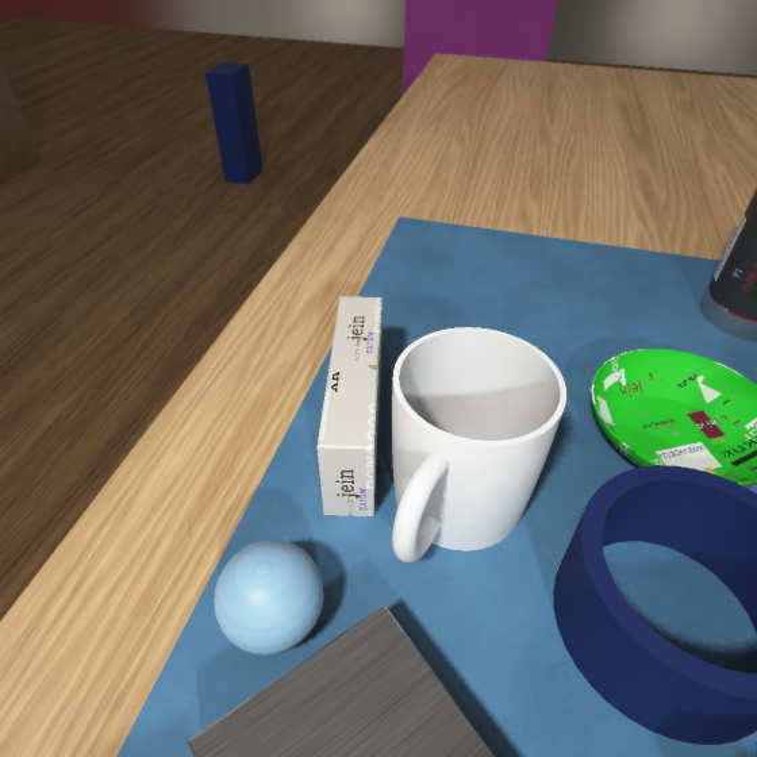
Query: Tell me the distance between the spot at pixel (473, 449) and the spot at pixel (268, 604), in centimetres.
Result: About 9 centimetres.
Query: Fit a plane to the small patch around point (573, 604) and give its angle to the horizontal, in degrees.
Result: About 90°.
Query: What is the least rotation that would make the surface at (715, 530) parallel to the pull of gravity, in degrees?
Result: About 0°.
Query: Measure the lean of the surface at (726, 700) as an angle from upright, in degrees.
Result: About 1°.
